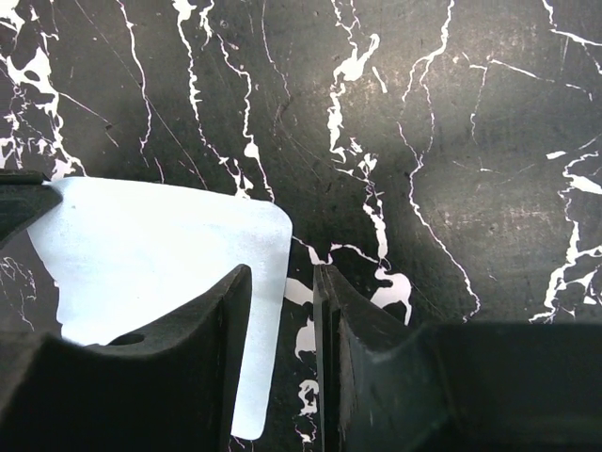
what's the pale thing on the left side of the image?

It looks like a pale, bluish-white cloth.

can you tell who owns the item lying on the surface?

No, the photo gives no indication of who owns it.

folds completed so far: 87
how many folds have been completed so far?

87 folds have been completed so far.

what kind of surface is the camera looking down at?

Black, marble-look surface with white veins

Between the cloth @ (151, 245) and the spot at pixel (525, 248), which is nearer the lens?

The spot at pixel (525, 248).

